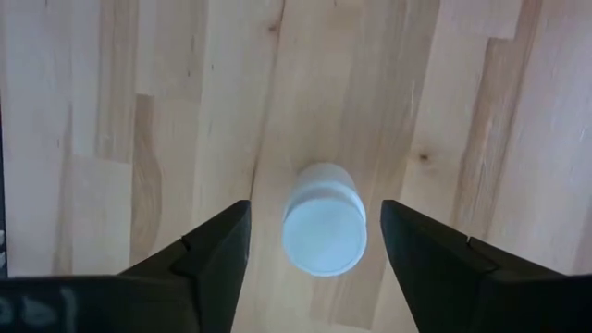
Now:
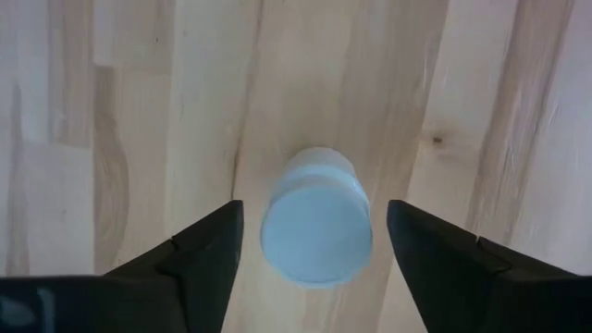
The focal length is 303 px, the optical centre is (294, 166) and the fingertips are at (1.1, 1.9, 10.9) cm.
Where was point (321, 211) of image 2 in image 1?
[328, 217]
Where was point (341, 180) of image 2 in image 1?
[343, 192]
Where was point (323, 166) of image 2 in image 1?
[328, 180]
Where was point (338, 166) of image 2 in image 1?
[340, 180]
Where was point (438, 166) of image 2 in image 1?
[425, 178]
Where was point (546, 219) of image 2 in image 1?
[516, 222]
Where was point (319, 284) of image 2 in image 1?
[326, 273]
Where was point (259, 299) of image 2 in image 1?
[273, 287]
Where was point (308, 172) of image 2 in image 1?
[317, 185]
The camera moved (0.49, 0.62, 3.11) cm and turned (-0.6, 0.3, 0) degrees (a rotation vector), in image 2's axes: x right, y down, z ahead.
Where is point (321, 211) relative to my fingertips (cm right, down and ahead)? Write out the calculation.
In image 1: (328, 217)
Lens distortion: small
Without the rotation = (328, 217) rotated by (0.6, -0.3, 0) degrees = (326, 214)
Parallax in x = 326 - 321 = 5 px, too small to triangulate
Depth by eye ≈ 11.2 cm
Right of the camera = (x - centre x) × depth / focal length = (321 - 294) × 11.2 / 303 = 1.0 cm
Down from the camera = (y - centre y) × depth / focal length = (211 - 166) × 11.2 / 303 = 1.7 cm
Offset = (right, down, depth) - fingertips = (1.0, 1.7, 11.2) - (1.1, 1.9, 10.9) = (-0.1, -0.2, 0.3) cm
Between the fingers? yes
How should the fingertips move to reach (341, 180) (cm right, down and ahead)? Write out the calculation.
In image 1: (343, 192)
Lens distortion: small
Without the rotation = (343, 192) rotated by (0.6, -0.3, 0) degrees = (341, 189)
Parallax in y = 189 - 180 = 9 px, too small to triangulate
Depth by eye ≈ 11.5 cm
Right of the camera = (x - centre x) × depth / focal length = (341 - 294) × 11.5 / 303 = 1.8 cm
Down from the camera = (y - centre y) × depth / focal length = (180 - 166) × 11.5 / 303 = 0.5 cm
Offset = (right, down, depth) - fingertips = (1.8, 0.5, 11.5) - (1.1, 1.9, 10.9) = (0.7, -1.4, 0.6) cm
Between the fingers? maybe
